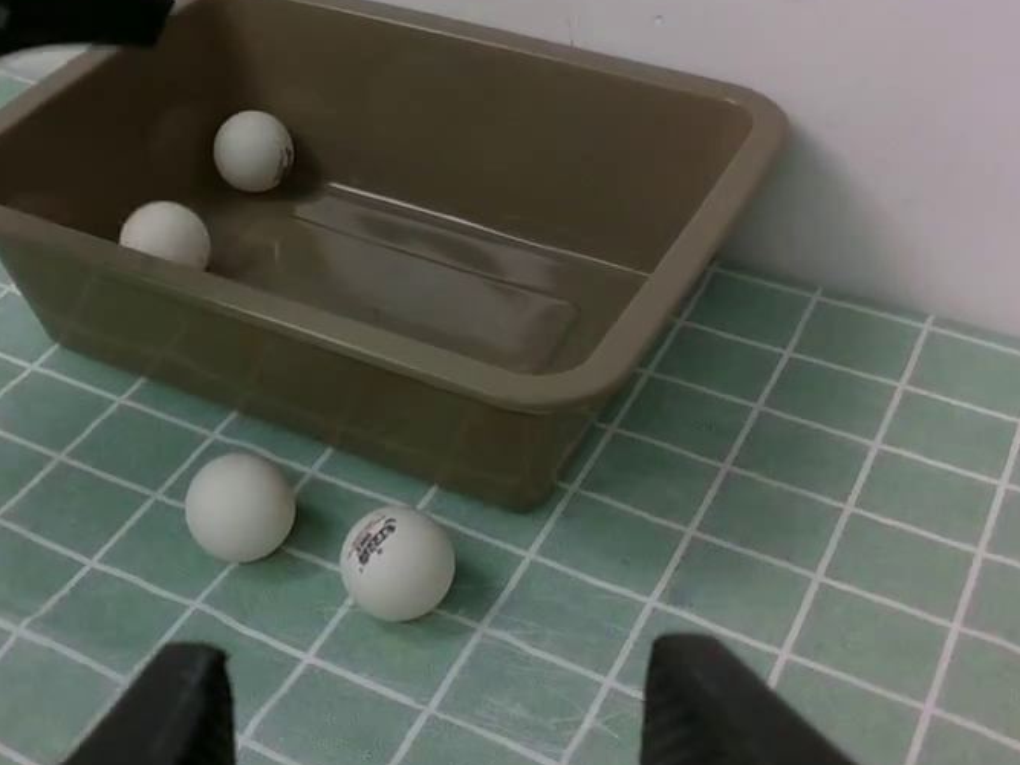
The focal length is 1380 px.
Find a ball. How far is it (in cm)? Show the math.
Position in the image: (398, 554)
Endpoints: (341, 563), (454, 563)
Span in the image = 454 - 341 = 113 px
Real span: about 4.0 cm
Depth = focal length * real span / span in the image = 1380 * 4.0 / 113 = 48.8 cm
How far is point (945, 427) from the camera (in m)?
0.569
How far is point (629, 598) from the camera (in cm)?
50.5
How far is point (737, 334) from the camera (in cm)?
62.0
